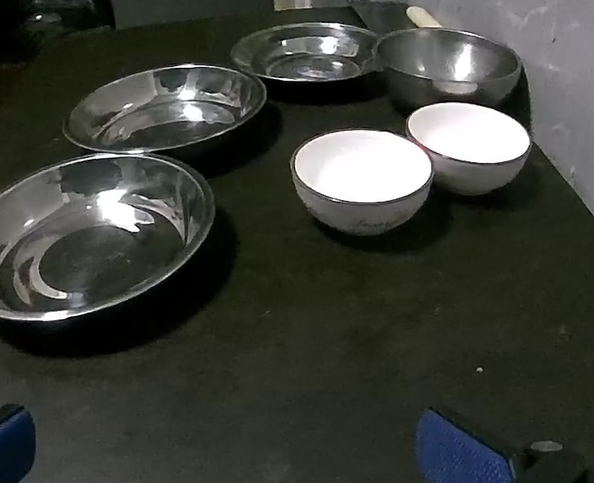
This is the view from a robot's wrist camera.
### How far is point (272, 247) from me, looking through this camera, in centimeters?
35.9 cm.

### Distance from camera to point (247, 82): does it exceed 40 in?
Nope.

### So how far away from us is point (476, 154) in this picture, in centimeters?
38.8 cm.

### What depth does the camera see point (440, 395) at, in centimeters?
27.0 cm.

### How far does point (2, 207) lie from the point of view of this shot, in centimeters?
36.2 cm.

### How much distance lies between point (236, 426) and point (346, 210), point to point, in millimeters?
136 mm.

